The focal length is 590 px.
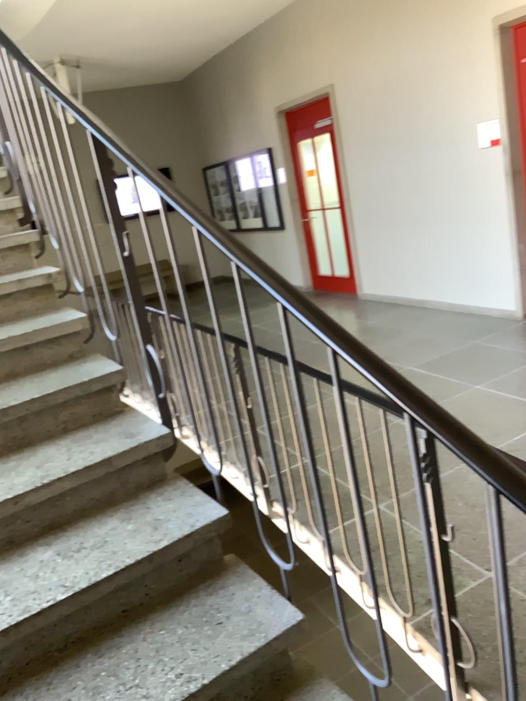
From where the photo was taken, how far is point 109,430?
1.93 meters

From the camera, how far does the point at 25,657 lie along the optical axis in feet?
4.52

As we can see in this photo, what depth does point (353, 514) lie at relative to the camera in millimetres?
1946

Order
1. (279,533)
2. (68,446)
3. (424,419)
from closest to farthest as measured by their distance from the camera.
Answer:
(424,419), (68,446), (279,533)

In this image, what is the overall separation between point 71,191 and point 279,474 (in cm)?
186

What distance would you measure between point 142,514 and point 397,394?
37.6 inches

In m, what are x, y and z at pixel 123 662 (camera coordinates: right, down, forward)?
(-0.32, 0.73, 1.34)

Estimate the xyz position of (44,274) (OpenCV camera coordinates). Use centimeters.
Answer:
(-92, -29, 249)

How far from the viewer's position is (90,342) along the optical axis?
7.45ft

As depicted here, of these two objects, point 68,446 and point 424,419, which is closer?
point 424,419

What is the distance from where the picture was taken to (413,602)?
1978mm

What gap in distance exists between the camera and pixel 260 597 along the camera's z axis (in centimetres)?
146

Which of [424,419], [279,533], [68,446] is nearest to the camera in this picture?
[424,419]

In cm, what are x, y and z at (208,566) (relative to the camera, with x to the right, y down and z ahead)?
(-15, 61, 161)

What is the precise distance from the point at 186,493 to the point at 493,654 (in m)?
1.01

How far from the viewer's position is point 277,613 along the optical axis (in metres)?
1.39

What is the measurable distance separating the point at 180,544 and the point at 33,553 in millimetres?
394

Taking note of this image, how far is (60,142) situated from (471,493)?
2.20 m

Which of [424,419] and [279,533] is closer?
[424,419]

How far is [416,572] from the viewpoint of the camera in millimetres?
1978

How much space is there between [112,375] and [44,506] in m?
0.53

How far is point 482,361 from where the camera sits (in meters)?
4.33
